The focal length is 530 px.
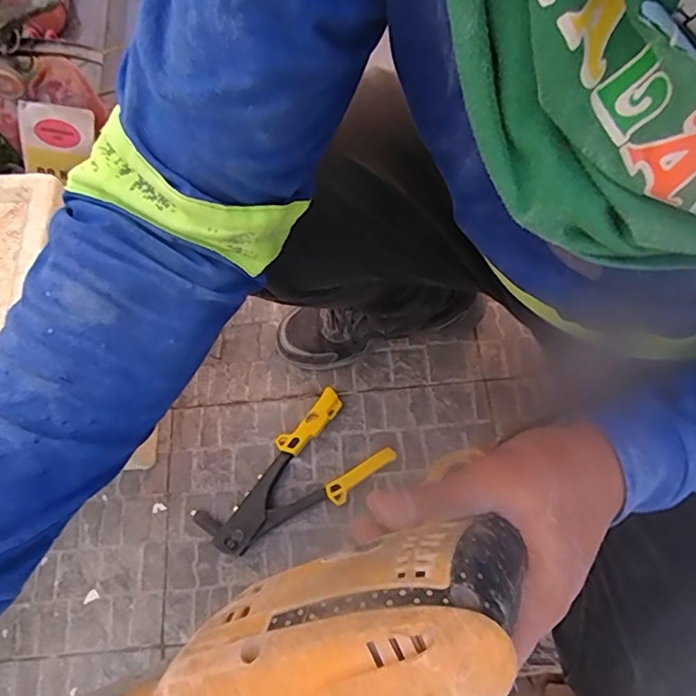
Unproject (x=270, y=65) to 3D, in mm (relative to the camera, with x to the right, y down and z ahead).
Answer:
(-29, -107, 200)

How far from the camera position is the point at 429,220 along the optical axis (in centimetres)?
40.7

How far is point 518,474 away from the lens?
0.772ft

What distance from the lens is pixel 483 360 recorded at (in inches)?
30.42

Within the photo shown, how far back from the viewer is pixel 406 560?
0.204 meters

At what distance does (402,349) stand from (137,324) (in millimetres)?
568

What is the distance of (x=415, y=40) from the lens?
22.3 cm

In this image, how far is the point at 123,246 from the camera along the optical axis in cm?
23.9

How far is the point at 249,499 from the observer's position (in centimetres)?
71.0

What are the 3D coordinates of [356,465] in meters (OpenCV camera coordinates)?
(0.012, 0.159, 0.713)

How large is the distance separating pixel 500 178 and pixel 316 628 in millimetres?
174

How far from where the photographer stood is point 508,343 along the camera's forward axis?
0.776m

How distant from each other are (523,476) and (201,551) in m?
0.567

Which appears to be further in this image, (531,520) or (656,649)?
(656,649)

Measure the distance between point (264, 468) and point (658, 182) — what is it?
0.643 m

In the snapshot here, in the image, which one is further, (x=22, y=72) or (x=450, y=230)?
(x=22, y=72)

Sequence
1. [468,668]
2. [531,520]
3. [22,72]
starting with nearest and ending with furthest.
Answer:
[468,668] < [531,520] < [22,72]

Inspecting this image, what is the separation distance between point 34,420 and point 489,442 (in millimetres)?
619

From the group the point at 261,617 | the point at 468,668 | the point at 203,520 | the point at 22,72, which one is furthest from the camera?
the point at 203,520

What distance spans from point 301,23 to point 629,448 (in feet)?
0.745

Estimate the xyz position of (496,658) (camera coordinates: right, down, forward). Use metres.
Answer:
(0.049, 0.102, 0.174)

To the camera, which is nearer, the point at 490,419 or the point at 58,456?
the point at 58,456

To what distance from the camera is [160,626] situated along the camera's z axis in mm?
660
